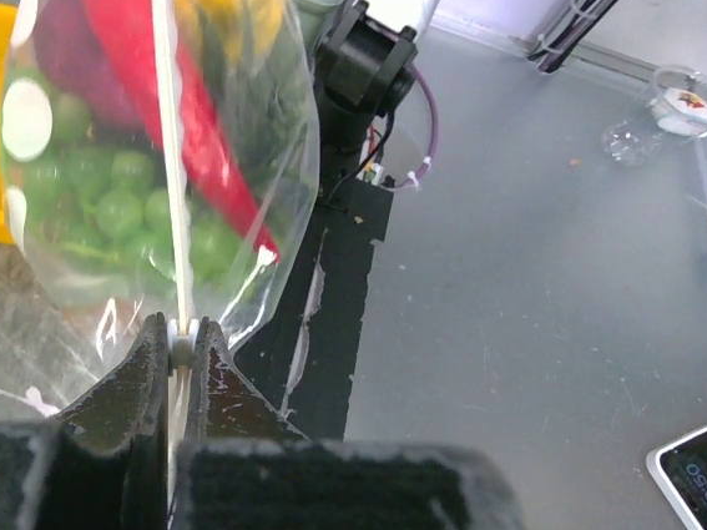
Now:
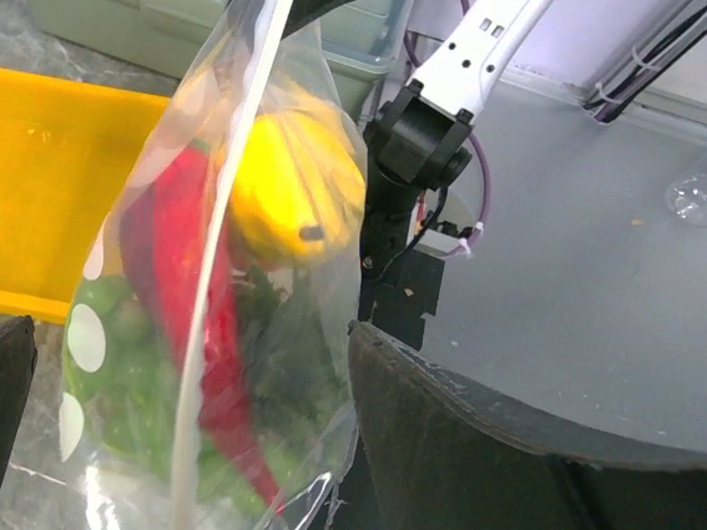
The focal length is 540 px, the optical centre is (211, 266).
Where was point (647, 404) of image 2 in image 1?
[582, 324]
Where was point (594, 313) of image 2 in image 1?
[534, 243]
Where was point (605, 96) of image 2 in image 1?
[547, 47]
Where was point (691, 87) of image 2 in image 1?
[624, 45]
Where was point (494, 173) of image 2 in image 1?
[442, 116]
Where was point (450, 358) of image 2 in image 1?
[398, 281]
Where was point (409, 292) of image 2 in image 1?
[359, 220]
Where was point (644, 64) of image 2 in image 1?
[581, 12]
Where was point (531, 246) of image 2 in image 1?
[476, 181]
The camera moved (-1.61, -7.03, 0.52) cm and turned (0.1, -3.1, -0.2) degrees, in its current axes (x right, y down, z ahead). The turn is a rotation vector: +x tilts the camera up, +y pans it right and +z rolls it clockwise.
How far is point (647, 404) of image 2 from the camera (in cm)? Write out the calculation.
Match in image 1: (582, 324)
Lens distortion: small
Without the rotation = (582, 324) rotated by (-0.1, 3.1, 0.2) degrees = (627, 329)
Disparity in y = 329 - 404 = -75 px
Pixels from centre = 329 - 266 = 63 px
Depth = (focal length * move down - pixels from centre * move ahead) / disparity = (540 * (-7.03) - 63 * 0.52) / (-75) = (-3796.2 - 32.76) / (-75) = -3828.96 / (-75) = 51.1 cm
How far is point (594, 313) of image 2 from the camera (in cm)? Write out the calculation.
Match in image 1: (534, 243)
Lens distortion: small
Without the rotation = (534, 243) rotated by (-0.1, 3.1, 0.2) degrees = (575, 244)
Disparity in y = 244 - 313 = -69 px
Pixels from centre = 244 - 266 = -22 px
Depth = (focal length * move down - pixels from centre * move ahead) / disparity = (540 * (-7.03) - (-22) * 0.52) / (-69) = (-3796.2 - (-11.44)) / (-69) = -3784.76 / (-69) = 54.9 cm
